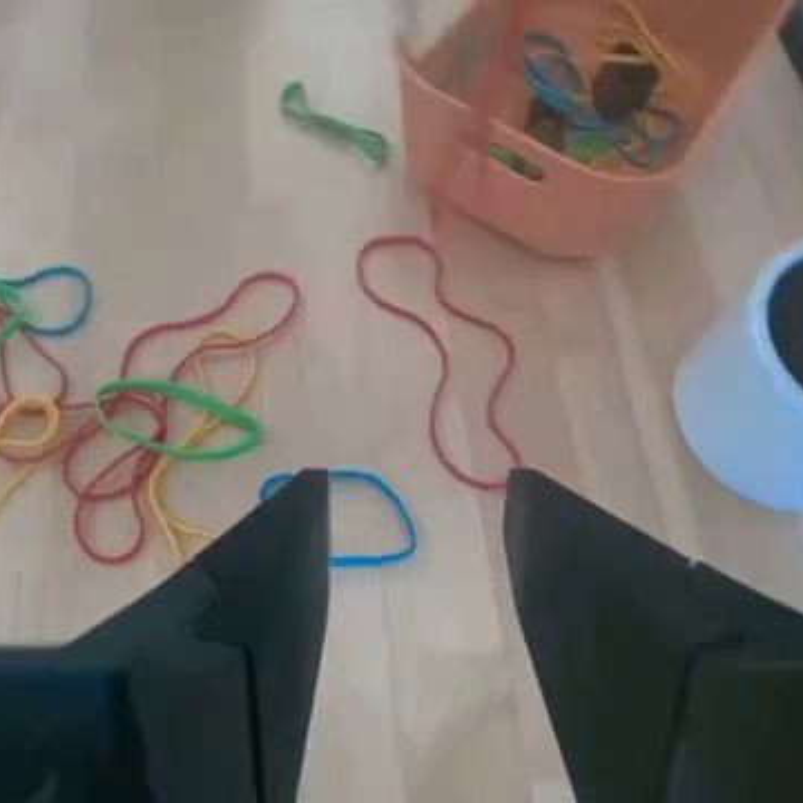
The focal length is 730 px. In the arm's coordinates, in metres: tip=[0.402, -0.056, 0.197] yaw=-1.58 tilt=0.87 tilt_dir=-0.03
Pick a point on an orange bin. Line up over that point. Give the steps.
Orange bin: pixel (572, 210)
Spot straight below the gripper: (358, 696)
Error right in the picture ≈ 0.097 m
Error up in the picture ≈ 0.199 m
Picture right, in the arm's axes = (cos(yaw), sin(yaw)) = (cos(-1.58), sin(-1.58)) = (-0.009, -1.000)
Picture up, in the arm's axes = (-sin(yaw), cos(yaw)) = (1.000, -0.009)
Move = error right * picture right + error up * picture up = 0.097 * (-0.009, -1.000) + 0.199 * (1.000, -0.009) = (0.198, -0.099) m
New position = tip + move = (0.402, -0.056) + (0.198, -0.099) = (0.600, -0.155) m
Length of the move = sqrt(0.198^2 + (-0.099)^2) = 0.221 m
Lined up already (within 0.02 m)? 0.221 >= 0.02, so no
